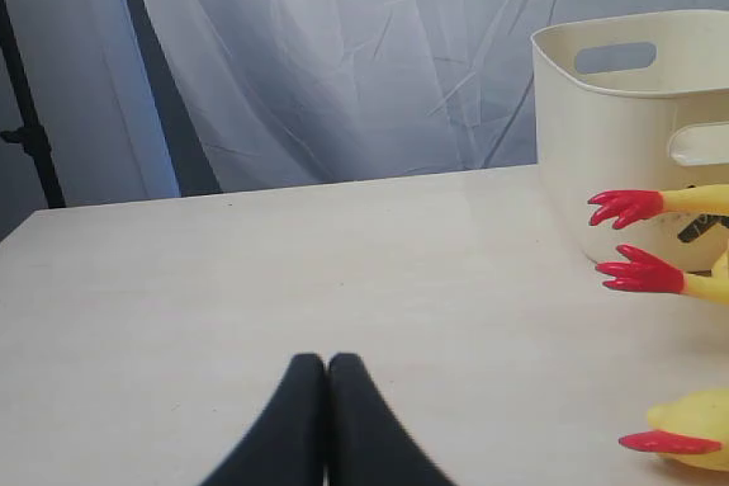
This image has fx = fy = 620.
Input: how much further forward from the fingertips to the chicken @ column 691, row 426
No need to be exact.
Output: 0.15 m
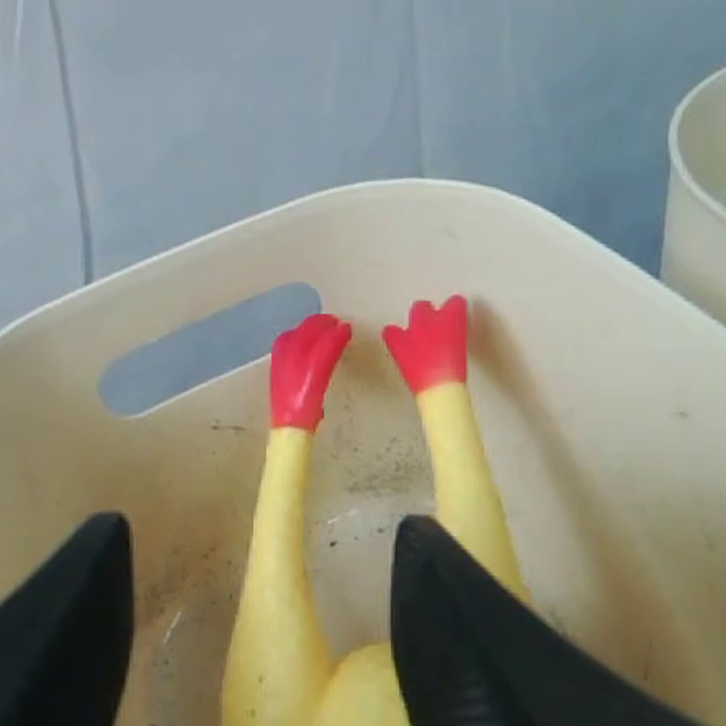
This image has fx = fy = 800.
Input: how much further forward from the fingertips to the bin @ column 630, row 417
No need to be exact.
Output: 0.09 m
